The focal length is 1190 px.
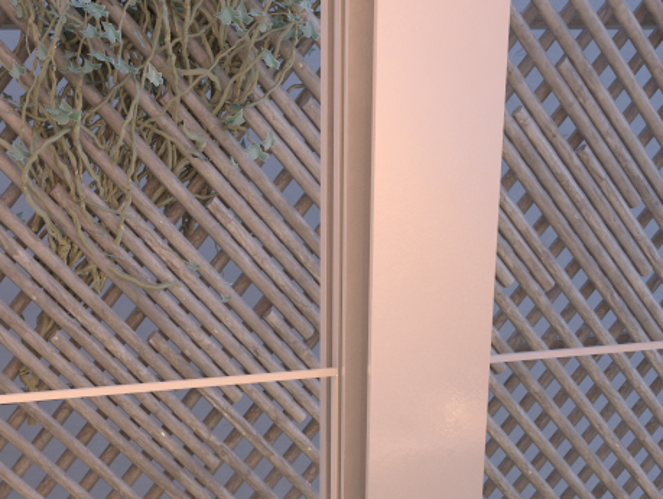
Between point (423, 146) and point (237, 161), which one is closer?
point (423, 146)

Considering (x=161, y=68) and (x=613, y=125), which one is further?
(x=613, y=125)

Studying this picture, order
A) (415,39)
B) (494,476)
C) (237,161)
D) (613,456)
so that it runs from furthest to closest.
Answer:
1. (613,456)
2. (494,476)
3. (237,161)
4. (415,39)

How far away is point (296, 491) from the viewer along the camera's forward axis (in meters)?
3.21

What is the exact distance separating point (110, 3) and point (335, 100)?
1.51 metres

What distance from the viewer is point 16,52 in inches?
112

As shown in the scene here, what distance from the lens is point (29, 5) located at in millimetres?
2801

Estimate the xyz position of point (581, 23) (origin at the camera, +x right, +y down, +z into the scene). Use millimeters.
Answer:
(617, -508, 3616)

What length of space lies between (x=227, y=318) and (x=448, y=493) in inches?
64.1

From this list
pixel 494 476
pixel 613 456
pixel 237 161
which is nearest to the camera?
pixel 237 161

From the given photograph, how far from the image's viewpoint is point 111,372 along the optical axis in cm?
292

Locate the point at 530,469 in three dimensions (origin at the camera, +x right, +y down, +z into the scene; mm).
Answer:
(570, 587, 3479)

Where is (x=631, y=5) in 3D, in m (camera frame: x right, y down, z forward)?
(1.02, -0.75, 5.02)

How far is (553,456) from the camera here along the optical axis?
351cm

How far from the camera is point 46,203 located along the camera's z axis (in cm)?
284

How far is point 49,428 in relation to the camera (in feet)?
9.32

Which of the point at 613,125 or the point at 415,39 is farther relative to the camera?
the point at 613,125

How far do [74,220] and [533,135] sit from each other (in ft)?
4.01

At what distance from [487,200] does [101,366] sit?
1.67 m

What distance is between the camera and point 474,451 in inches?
58.4

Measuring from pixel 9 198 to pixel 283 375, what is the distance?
1539mm

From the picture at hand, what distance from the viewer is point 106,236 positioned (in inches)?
114

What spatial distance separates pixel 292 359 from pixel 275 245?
268 mm
